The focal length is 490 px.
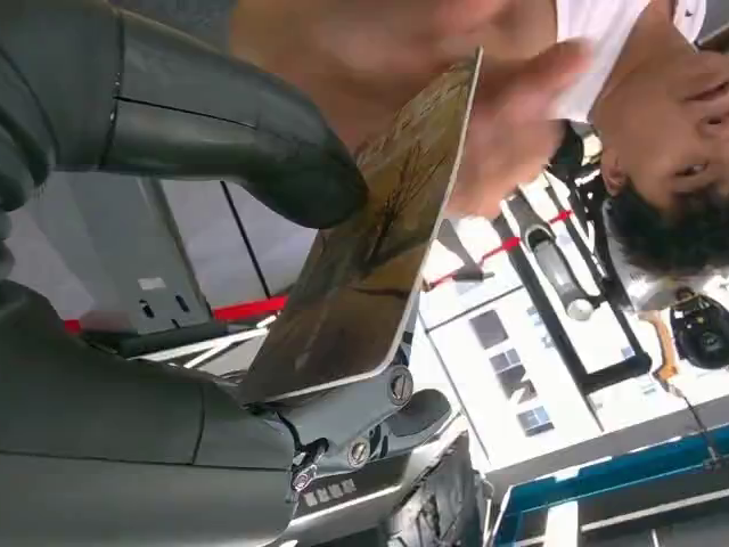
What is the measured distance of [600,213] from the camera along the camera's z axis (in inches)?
67.00

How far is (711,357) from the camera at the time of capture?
165.6 cm

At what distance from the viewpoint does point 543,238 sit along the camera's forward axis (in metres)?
1.782

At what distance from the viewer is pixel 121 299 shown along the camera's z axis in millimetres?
1036

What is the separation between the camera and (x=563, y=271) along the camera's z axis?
5.692 feet

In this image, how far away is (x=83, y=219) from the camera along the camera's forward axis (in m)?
1.044
